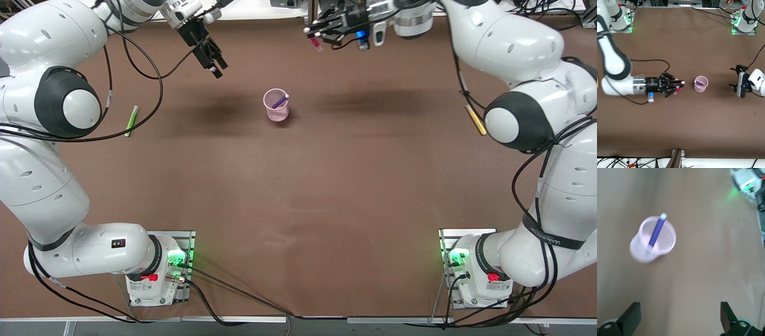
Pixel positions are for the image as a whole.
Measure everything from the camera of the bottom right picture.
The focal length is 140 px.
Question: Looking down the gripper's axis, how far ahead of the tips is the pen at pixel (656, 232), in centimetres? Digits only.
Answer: 14.7

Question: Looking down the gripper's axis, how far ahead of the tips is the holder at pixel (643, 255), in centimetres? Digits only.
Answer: 19.1

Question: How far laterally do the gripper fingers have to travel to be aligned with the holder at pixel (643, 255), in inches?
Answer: 4.3 to the left

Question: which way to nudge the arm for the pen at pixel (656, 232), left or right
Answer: left

